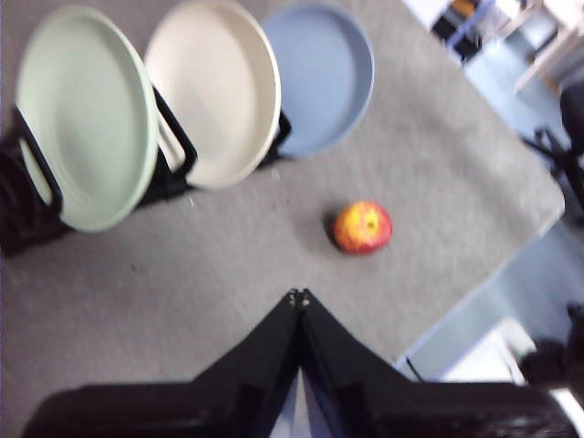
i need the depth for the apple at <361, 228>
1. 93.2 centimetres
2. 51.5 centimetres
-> 2. 51.5 centimetres
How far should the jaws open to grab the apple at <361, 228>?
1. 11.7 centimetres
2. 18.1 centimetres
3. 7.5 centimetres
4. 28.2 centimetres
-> 3. 7.5 centimetres
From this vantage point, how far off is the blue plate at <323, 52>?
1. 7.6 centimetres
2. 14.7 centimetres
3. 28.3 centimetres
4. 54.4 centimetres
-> 4. 54.4 centimetres
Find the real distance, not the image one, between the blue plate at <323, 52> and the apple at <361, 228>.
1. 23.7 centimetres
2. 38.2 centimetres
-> 1. 23.7 centimetres
